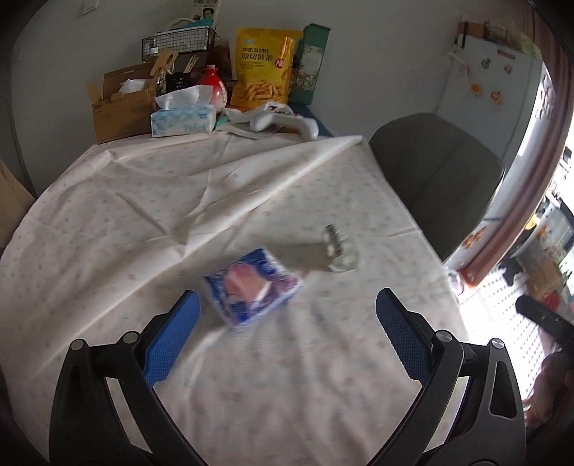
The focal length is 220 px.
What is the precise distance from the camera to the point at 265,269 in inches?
7.30

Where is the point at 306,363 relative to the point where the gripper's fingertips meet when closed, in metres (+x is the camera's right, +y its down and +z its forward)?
(0.016, 0.071, 0.021)

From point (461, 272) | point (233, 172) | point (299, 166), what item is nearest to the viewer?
point (233, 172)

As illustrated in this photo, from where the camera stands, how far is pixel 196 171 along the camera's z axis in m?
0.312

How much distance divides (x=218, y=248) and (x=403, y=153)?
2.117ft

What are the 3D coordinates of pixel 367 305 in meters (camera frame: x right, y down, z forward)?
(0.080, 0.074, 0.197)

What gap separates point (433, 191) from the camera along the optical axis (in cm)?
53.0

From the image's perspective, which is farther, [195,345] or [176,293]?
[176,293]

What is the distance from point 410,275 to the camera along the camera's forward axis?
23.2cm

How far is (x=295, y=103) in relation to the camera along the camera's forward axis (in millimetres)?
765

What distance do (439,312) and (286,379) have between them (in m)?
0.186

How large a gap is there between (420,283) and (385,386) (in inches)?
5.33

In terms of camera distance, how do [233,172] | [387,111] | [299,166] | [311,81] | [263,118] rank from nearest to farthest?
1. [233,172]
2. [299,166]
3. [263,118]
4. [311,81]
5. [387,111]

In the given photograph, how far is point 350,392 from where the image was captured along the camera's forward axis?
5.32 inches

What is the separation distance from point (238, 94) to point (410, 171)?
1.963 feet

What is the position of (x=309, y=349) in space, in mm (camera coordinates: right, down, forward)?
(18, 98, 160)

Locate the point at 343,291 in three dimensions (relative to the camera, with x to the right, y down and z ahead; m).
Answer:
(0.056, 0.060, 0.206)

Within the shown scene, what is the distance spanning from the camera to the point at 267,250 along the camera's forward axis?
228mm

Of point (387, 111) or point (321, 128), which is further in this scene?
point (387, 111)

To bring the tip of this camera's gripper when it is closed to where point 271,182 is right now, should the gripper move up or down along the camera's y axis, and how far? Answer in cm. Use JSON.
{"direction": "up", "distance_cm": 9.8}

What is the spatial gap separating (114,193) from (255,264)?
251mm

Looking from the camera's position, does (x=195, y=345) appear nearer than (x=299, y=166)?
Yes

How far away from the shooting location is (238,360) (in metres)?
0.145

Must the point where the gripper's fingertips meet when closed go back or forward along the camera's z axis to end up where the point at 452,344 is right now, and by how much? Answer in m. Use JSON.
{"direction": "back", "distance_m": 0.075}

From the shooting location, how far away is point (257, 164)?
12.53 inches

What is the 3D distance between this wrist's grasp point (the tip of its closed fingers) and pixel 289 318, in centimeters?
6.3

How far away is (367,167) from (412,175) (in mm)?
285
